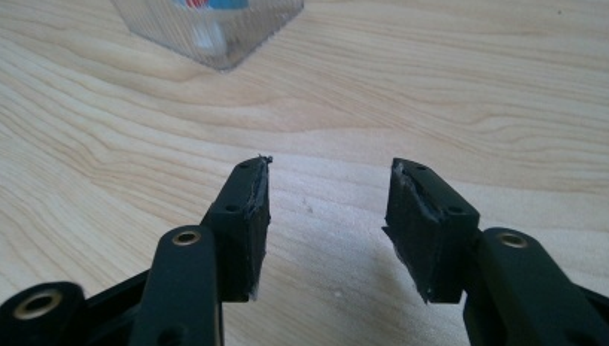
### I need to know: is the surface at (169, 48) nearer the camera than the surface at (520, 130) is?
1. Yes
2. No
2.

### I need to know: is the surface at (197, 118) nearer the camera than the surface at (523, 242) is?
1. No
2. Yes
1.

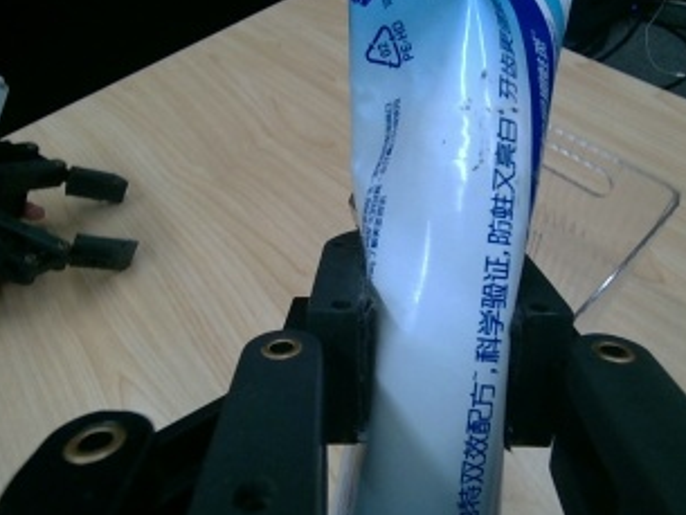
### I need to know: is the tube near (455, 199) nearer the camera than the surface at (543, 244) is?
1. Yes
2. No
1.

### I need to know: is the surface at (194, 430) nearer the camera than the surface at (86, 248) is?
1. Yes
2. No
1.

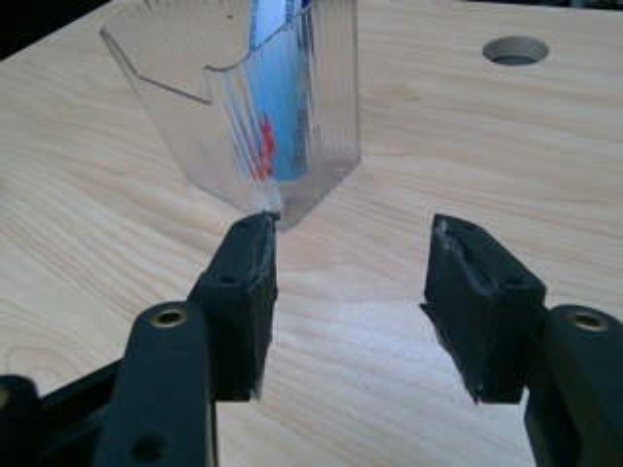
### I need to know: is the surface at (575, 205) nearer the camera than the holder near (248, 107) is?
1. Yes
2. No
2.

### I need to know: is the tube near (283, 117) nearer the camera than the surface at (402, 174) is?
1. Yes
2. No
1.

